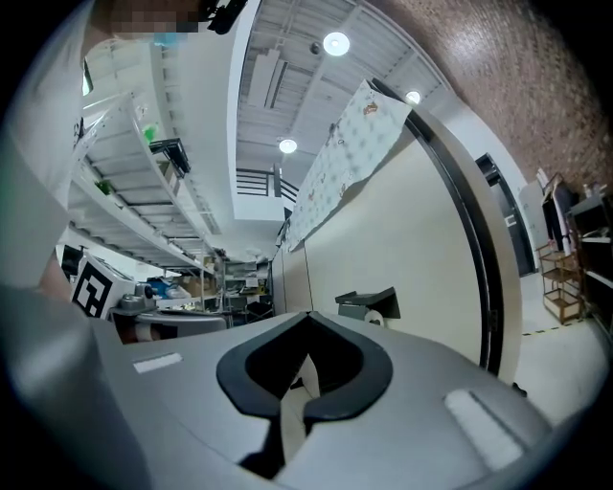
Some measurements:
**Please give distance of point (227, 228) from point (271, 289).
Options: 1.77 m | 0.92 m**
1.77 m

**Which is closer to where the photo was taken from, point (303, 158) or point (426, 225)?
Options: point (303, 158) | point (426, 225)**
point (426, 225)

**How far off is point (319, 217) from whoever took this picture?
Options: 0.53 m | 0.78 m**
0.78 m

